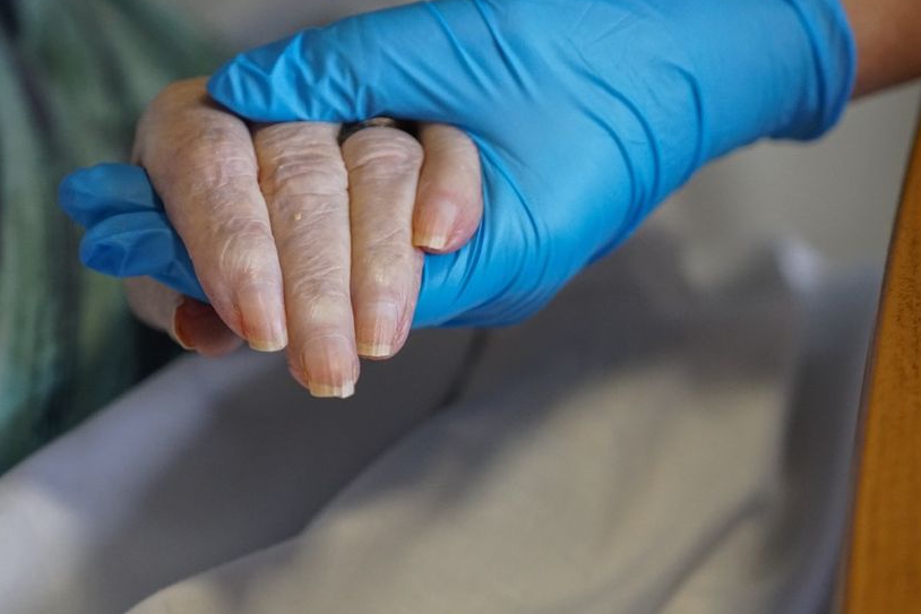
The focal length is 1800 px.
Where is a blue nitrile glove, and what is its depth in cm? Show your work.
Position in the image: (569, 94)
Edges: (94, 227), (848, 24)
Apparent size = sqrt((848 - 94)^2 + (227 - 24)^2) = 781 px
True size ≈ 20.5 cm
Distance from the camera = focal length * true size / apparent size = 1800 * 20.5 / 781 = 47.2 cm
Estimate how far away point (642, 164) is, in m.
0.479
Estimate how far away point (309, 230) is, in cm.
42.3
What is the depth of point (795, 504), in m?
0.490
